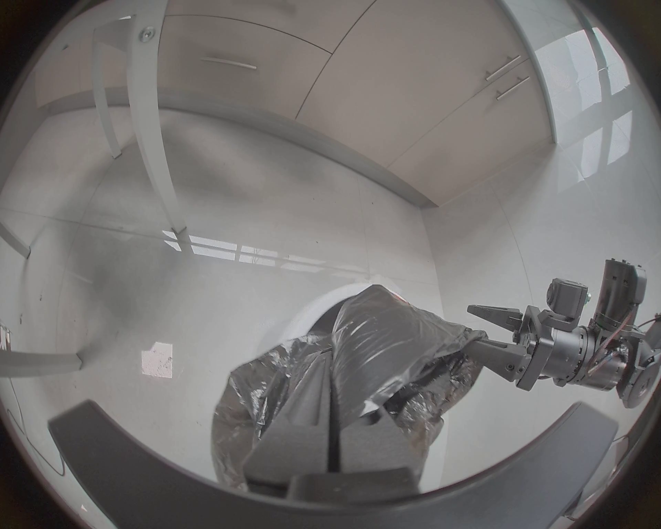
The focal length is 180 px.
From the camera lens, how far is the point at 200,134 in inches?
15.21

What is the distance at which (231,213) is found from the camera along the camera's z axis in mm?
386

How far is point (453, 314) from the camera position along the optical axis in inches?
27.46

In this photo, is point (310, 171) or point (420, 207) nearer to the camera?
point (310, 171)

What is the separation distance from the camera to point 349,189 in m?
0.648

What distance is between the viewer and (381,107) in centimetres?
40.3

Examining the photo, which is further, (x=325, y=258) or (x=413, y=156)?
(x=413, y=156)

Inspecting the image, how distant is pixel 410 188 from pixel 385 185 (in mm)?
136

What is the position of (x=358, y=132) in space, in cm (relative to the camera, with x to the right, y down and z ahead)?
(9.1, -42.8, 49.1)

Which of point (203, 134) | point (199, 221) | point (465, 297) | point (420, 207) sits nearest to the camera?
point (199, 221)

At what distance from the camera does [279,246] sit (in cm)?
42.9

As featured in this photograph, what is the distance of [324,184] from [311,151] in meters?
0.165

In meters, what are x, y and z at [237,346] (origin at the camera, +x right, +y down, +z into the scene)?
(-0.186, 0.163, 0.309)

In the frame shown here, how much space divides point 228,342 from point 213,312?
0.066 m

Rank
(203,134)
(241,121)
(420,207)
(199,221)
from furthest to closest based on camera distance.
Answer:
(420,207)
(241,121)
(203,134)
(199,221)

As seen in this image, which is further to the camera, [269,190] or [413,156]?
[413,156]

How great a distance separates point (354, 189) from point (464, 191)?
562 mm

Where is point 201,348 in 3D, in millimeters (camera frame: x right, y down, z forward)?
(-246, 158, 273)

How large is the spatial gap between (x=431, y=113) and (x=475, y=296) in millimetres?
712

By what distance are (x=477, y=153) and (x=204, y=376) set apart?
105.9cm

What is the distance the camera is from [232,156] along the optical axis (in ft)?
1.402

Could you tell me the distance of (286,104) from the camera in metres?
0.395

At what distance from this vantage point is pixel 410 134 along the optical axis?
1.574 feet
